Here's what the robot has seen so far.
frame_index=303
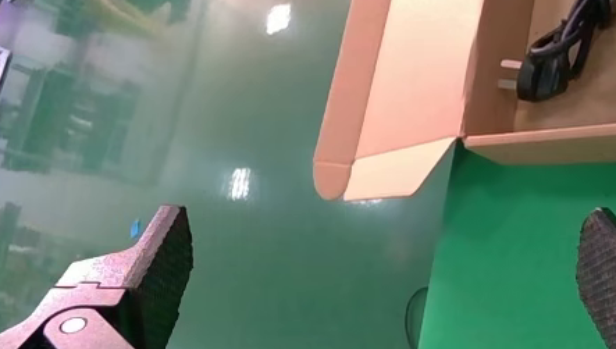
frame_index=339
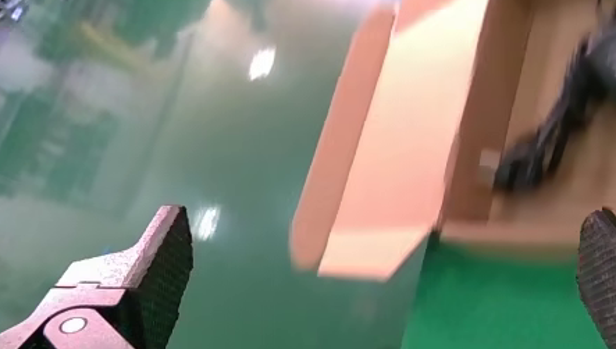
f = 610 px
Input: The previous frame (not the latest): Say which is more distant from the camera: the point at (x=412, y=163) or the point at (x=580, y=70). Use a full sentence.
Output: Between the point at (x=412, y=163) and the point at (x=580, y=70), the more distant from the lens is the point at (x=412, y=163).
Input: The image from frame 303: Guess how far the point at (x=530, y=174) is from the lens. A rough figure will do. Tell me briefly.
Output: The point at (x=530, y=174) is at a depth of 38 cm.
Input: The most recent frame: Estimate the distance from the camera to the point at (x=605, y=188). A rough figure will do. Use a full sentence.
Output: Looking through the camera, the point at (x=605, y=188) is about 36 cm away.
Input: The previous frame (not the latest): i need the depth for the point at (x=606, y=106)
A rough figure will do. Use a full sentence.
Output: Relative to the camera, the point at (x=606, y=106) sits at a depth of 35 cm.
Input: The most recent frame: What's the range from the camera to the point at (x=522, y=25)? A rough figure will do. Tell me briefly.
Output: The point at (x=522, y=25) sits 46 cm from the camera.
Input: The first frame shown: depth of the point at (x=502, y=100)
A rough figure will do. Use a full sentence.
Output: Seen from the camera, the point at (x=502, y=100) lies at a depth of 39 cm.
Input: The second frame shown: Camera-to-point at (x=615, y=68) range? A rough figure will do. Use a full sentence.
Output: The photo places the point at (x=615, y=68) at a depth of 35 cm.
